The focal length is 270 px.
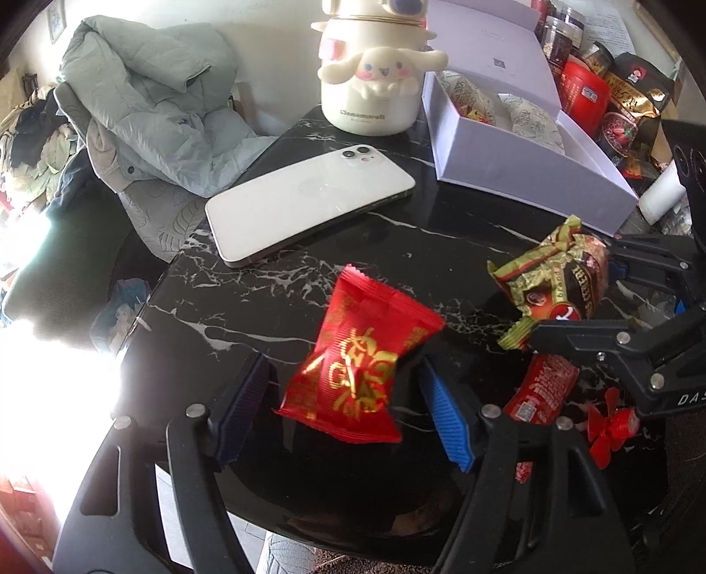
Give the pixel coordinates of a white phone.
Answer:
(308, 198)

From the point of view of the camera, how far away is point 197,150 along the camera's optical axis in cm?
52.5

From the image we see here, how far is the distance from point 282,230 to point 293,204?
2.4cm

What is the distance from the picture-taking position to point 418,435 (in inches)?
4.22

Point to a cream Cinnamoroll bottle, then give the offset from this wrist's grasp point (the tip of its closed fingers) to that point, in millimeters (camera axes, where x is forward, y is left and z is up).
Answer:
(370, 75), offset (28, -20, 190)

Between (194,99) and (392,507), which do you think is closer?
(392,507)

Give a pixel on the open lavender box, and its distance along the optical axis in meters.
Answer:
[525, 164], 0.164 meters

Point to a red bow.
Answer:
(613,423)

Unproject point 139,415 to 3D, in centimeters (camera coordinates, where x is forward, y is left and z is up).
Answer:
(10.5, 11.4, -7.4)

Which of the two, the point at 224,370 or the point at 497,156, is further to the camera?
the point at 497,156

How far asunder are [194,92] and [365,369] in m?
0.773

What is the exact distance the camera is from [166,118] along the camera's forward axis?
42.1cm

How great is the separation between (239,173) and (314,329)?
567 mm

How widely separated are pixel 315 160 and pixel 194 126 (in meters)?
0.584

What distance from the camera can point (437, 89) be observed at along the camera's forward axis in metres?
0.213

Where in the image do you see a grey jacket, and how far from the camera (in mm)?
(154,102), 408 mm

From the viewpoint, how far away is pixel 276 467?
0.325ft

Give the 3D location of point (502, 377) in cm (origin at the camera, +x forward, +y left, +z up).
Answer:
(12.0, -8.4, -5.0)

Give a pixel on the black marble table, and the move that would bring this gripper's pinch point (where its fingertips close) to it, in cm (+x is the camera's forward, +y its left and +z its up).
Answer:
[273, 309], offset (1.0, 3.7, 2.1)

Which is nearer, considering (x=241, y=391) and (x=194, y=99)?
(x=241, y=391)

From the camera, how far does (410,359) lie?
0.417ft

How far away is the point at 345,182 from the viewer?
185 mm

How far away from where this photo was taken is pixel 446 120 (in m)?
0.184
